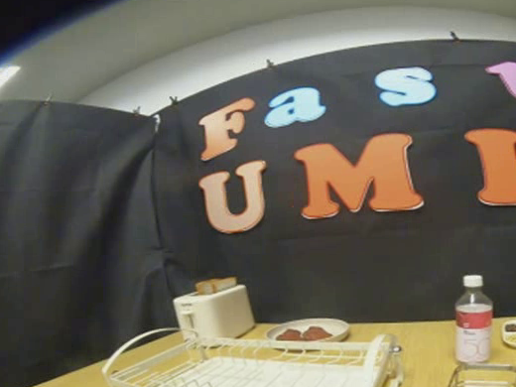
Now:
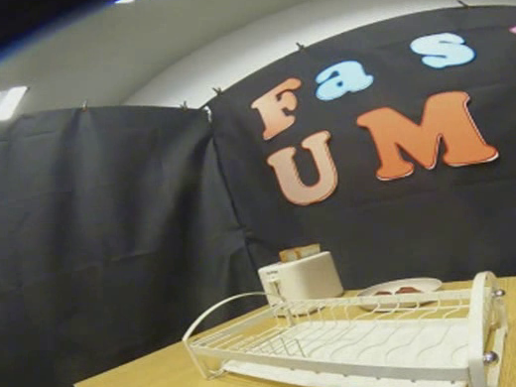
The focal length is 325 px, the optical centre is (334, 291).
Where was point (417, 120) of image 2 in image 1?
[353, 160]
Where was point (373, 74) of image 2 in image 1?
[327, 105]
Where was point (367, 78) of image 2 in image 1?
[320, 109]
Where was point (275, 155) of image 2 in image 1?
[208, 178]
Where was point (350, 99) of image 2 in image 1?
[296, 129]
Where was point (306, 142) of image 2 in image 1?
[241, 169]
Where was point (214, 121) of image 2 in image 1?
[160, 132]
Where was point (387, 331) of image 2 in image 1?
[294, 376]
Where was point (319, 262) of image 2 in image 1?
[233, 296]
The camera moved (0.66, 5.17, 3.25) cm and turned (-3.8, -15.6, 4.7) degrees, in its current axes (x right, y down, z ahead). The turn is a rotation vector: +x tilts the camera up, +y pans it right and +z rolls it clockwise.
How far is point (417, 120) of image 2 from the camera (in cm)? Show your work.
Same point in image 1: (353, 160)
Lens distortion: too large to triangulate
Estimated depth ≈ 72.4 cm
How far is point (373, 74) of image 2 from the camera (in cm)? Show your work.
Same point in image 1: (327, 105)
Lens distortion: too large to triangulate
Estimated depth ≈ 72.9 cm
